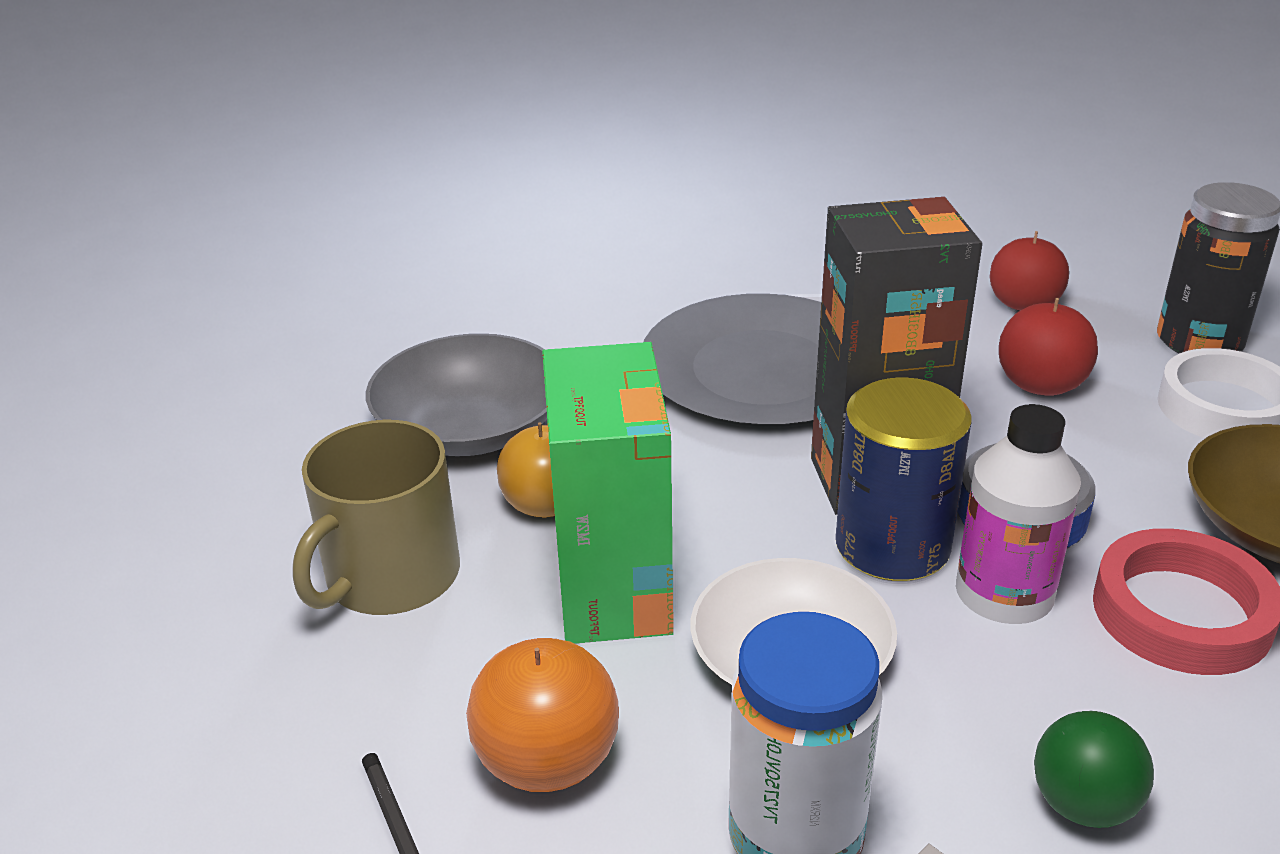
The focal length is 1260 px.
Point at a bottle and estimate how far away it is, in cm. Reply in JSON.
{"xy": [1019, 520], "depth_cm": 71.3}
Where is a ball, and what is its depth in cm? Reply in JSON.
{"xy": [1094, 769], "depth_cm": 60.5}
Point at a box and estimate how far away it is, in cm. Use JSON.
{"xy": [889, 309], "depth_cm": 75.8}
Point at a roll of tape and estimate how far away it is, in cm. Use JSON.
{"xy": [1177, 637], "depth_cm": 71.1}
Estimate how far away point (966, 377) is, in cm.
98.0
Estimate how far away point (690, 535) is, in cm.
83.2
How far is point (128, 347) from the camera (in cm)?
104.8
